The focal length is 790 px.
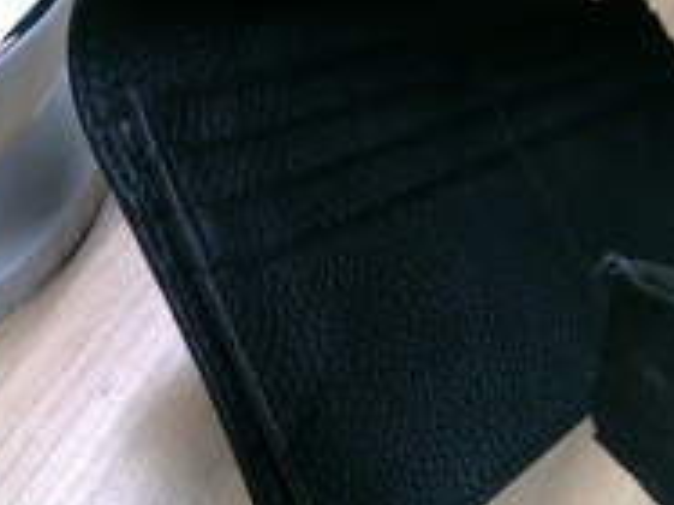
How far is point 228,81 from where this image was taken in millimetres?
136

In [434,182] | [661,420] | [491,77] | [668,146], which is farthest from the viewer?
[668,146]

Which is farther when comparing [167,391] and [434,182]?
[167,391]

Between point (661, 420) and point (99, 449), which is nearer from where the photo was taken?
point (661, 420)

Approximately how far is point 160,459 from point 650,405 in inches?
4.75

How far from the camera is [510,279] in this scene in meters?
0.166

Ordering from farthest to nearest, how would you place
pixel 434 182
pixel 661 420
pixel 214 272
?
pixel 434 182 → pixel 214 272 → pixel 661 420

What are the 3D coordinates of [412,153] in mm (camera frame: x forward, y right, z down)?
(161, 14, -20)

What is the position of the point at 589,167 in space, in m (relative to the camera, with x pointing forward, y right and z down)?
(0.199, 0.058, -0.020)

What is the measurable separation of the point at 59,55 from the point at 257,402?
99mm

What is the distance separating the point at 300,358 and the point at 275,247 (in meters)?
0.019

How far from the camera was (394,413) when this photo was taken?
0.134m

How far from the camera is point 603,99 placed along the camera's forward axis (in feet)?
0.701

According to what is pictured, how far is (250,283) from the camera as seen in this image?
0.124 metres

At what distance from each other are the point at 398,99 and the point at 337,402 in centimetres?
6.7

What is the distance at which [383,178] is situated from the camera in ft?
0.501

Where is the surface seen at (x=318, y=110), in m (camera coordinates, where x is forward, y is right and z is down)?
(0.148, -0.004, -0.027)

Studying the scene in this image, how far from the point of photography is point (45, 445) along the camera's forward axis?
17.9 cm

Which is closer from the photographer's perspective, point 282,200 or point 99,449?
point 282,200

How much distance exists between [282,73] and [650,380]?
8.2cm

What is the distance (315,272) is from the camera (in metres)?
0.134

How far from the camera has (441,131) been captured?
0.170m

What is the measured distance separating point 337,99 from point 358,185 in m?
0.018
